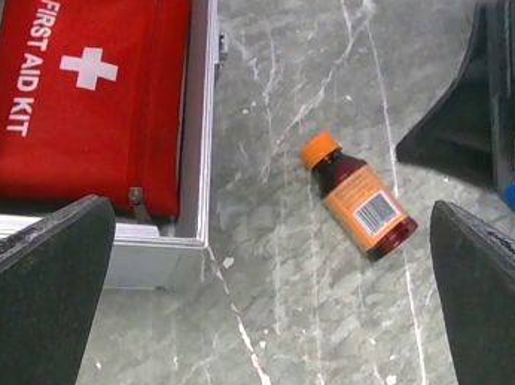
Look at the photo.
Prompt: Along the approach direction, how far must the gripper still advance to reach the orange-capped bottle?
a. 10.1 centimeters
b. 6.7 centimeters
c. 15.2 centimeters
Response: c. 15.2 centimeters

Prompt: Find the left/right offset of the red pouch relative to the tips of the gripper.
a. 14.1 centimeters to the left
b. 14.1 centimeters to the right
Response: a. 14.1 centimeters to the left

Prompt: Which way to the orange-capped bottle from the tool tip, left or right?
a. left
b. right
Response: b. right

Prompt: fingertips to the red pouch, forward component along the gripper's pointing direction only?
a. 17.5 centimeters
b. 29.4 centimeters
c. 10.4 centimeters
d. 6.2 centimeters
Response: a. 17.5 centimeters

